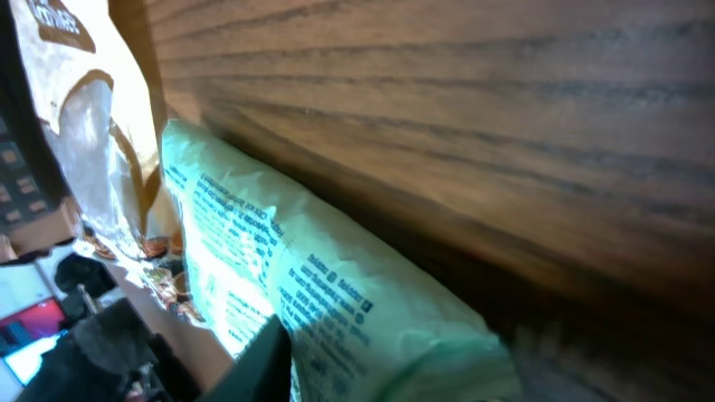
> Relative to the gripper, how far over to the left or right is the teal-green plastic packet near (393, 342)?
Right: 0.7cm.
